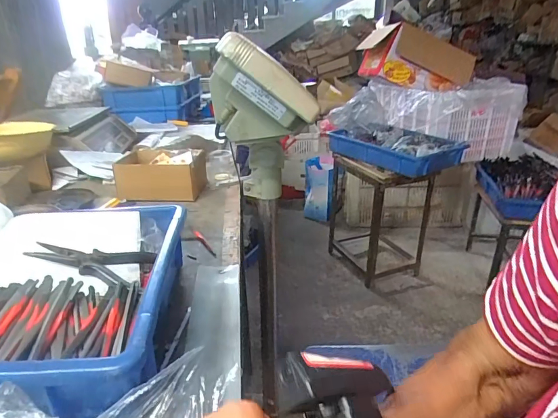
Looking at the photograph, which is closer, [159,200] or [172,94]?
[159,200]

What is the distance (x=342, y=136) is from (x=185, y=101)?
59.6 cm

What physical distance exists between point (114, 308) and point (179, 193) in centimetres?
37.2

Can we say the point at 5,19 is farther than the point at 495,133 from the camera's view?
No

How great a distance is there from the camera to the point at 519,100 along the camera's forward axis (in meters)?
1.643

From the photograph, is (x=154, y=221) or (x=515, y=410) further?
(x=154, y=221)

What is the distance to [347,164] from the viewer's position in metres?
1.467

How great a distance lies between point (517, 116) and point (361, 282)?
3.041ft

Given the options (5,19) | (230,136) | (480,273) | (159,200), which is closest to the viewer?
(230,136)

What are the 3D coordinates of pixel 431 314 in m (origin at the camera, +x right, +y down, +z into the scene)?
(0.520, 0.361, 1.378)

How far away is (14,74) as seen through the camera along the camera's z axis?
914 millimetres

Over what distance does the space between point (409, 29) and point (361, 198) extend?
75.0 cm

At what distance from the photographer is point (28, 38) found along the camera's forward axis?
41.96 inches

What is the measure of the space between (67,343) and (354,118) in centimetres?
143.9

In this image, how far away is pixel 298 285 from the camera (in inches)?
59.28

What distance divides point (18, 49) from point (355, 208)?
1.493 m

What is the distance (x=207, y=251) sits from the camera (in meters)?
0.529

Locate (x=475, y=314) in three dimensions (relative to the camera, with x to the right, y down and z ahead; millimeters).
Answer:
(655, 353, 1359)

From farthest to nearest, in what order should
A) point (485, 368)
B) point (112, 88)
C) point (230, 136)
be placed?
point (112, 88)
point (230, 136)
point (485, 368)

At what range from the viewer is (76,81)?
1.225 meters

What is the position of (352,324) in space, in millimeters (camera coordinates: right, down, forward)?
(247, 392, 1345)

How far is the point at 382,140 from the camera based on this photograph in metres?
1.472

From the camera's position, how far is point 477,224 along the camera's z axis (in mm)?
1700
